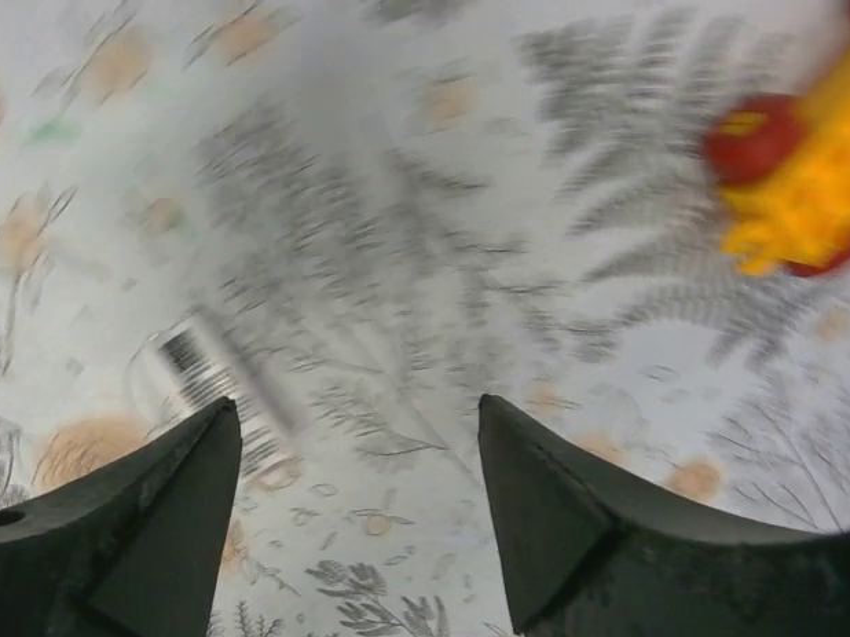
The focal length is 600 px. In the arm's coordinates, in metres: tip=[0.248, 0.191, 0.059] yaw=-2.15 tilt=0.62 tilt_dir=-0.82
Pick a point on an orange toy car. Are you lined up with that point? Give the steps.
Orange toy car: at (812, 152)
Going straight down, the gripper lands at: (335, 351)
Gap right in the picture ≈ 0.141 m
Gap up in the picture ≈ 0.062 m
Picture right, in the arm's axes = (cos(yaw), sin(yaw)) = (cos(-2.15), sin(-2.15)) = (-0.547, -0.837)
Picture up, in the arm's axes = (-sin(yaw), cos(yaw)) = (0.837, -0.547)
Move = gap right × picture right + gap up × picture up = 0.141 × (-0.547, -0.837) + 0.062 × (0.837, -0.547) = (-0.025, -0.152) m
New position = tip + move = (0.248, 0.191) + (-0.025, -0.152) = (0.223, 0.039) m
Length of the move = √((-0.025)² + (-0.152)²) = 0.154 m
Lined up (within 0.02 m)? 0.154 ≥ 0.02, so no
